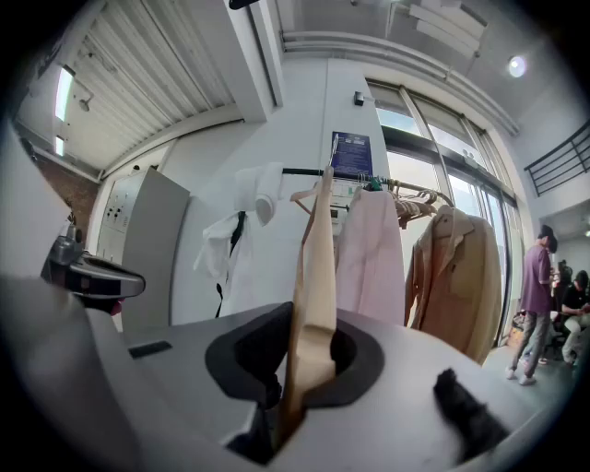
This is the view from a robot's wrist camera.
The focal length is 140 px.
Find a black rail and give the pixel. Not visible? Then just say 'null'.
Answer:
(309, 171)
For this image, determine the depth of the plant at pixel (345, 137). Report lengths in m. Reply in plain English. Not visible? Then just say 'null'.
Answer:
null
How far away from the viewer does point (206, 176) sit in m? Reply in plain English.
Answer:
About 1.06 m from the camera.
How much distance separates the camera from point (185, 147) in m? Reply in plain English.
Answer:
Its depth is about 1.24 m.
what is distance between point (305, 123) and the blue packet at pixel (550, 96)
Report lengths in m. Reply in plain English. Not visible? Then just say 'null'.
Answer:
null
